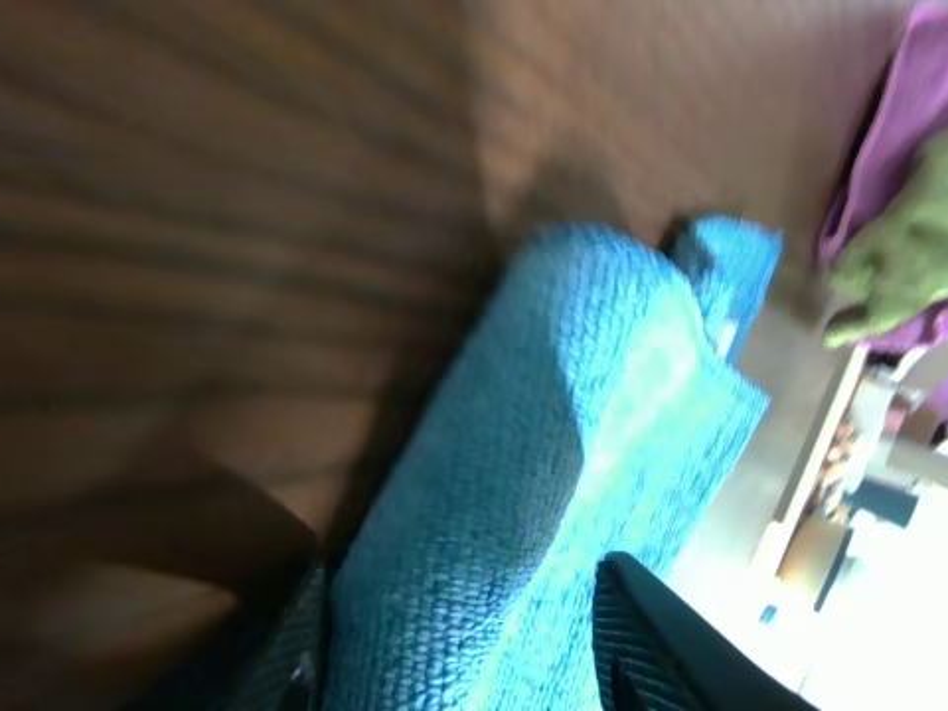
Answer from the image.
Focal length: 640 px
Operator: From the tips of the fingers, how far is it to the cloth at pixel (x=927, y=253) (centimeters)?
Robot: 34.5 cm
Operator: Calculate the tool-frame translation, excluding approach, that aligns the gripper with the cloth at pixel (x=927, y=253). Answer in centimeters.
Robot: right 24.4 cm, down 2.3 cm
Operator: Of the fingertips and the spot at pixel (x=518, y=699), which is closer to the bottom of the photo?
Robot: the spot at pixel (x=518, y=699)
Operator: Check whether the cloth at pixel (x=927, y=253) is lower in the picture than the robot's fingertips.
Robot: no
